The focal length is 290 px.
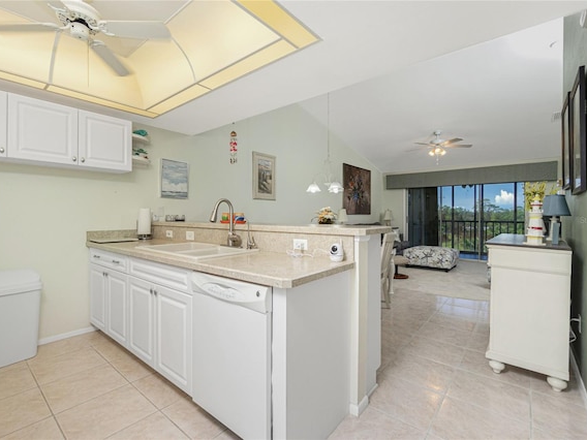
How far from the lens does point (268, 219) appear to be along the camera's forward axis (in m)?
5.25

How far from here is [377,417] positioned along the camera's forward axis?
5.61 feet

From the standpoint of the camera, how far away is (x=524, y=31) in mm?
3360

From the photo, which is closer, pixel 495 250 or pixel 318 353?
pixel 318 353

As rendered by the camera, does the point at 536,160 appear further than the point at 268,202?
Yes

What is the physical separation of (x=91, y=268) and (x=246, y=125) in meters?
3.06

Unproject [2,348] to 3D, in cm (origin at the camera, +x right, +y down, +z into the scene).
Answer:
(-228, 101, 218)

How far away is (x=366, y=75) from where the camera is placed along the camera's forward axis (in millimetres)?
2319

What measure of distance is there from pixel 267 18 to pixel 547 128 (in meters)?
6.12

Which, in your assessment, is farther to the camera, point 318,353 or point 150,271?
point 150,271

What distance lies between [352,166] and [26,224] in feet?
21.5

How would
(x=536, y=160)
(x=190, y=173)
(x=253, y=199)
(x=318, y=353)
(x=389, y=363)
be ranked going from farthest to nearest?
(x=536, y=160) → (x=253, y=199) → (x=190, y=173) → (x=389, y=363) → (x=318, y=353)

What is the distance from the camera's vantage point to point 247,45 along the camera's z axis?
206 centimetres

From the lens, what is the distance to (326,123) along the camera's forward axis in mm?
6522

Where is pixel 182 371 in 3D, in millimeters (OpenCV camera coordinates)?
(-688, 934, 1748)

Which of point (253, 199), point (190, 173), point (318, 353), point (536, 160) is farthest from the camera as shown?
point (536, 160)

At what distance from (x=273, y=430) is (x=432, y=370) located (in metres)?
1.50

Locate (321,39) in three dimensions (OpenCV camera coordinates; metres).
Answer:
(0.18, -1.15, 1.83)

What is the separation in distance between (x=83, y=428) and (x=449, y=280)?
544cm

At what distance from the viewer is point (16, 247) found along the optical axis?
2496 millimetres

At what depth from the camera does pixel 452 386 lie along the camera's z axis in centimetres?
203

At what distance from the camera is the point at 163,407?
176cm

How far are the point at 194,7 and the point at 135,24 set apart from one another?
63 cm
